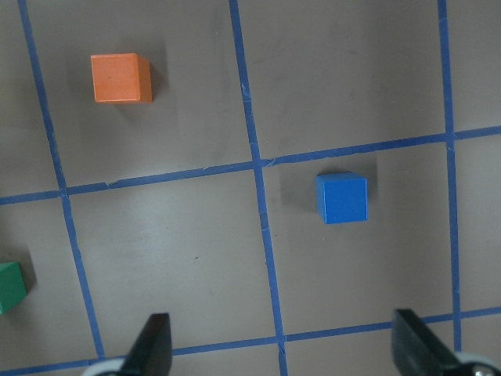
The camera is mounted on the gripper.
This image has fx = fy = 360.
(1) right of the claw: the blue block at (341,192)? (Y/N)
Solution: Y.
(2) i need the depth for the green block at (12,290)
Solution: 457 mm.
(3) Moving forward 200 mm along where it's aimed, does the hand stay short of the blue block at (341,192)? (Y/N)
Solution: Y.
